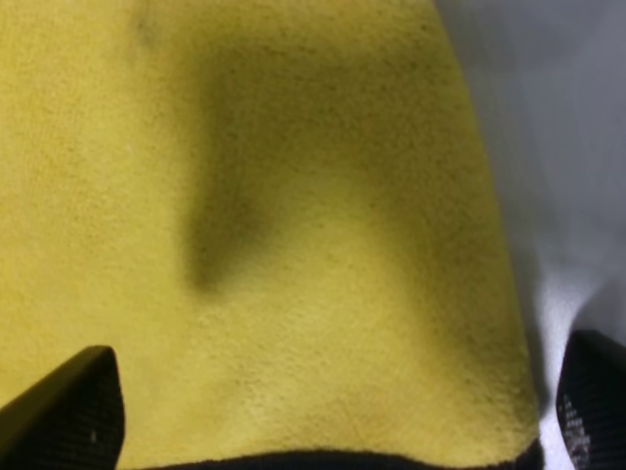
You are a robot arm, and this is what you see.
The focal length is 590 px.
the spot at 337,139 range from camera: 121 millimetres
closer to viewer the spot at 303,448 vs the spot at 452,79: the spot at 452,79
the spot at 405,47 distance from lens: 113 millimetres
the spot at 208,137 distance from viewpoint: 132 millimetres
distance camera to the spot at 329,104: 120 millimetres
